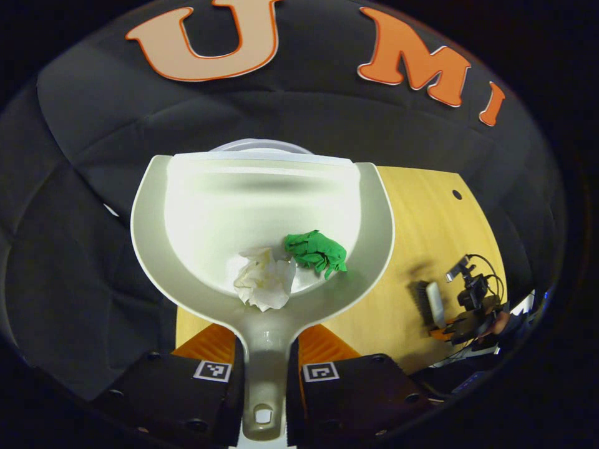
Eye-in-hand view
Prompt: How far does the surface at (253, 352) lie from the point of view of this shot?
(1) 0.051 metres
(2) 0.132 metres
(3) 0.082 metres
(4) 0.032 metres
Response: 3

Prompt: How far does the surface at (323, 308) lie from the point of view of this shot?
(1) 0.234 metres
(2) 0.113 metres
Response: 2

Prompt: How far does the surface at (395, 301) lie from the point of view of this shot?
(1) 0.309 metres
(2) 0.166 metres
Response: 1

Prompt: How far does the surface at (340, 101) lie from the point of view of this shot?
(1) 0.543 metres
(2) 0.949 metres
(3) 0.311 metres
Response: 3

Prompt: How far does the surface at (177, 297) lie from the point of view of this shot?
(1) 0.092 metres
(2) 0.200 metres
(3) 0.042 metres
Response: 1

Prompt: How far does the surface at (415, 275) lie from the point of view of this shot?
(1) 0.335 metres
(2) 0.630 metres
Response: 1

